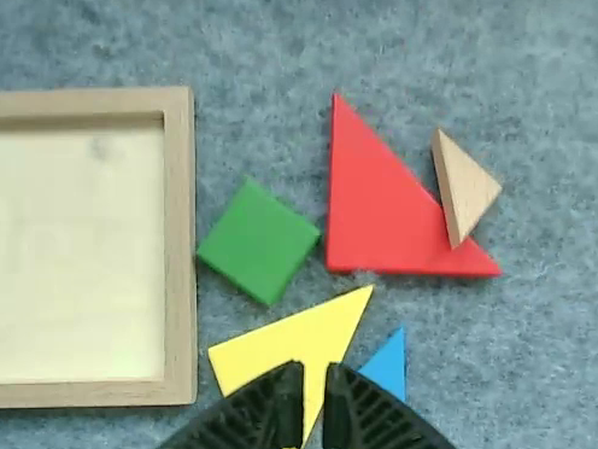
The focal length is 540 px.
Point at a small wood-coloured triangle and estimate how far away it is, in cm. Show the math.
Location: (463, 185)
Opposite edges: (438, 189), (493, 178)
Span in the image = √((493 − 438)² + (189 − 178)²) = 56 px
Physical span ≈ 2.1 cm
Depth = focal length × physical span ÷ span in the image = 540 × 2.1 ÷ 56 = 20.2 cm
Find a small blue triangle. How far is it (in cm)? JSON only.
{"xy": [387, 365], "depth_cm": 20.3}
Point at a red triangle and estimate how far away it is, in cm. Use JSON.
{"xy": [377, 215], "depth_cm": 20.6}
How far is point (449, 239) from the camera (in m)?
0.205
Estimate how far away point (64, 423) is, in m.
0.212
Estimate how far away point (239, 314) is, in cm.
21.3
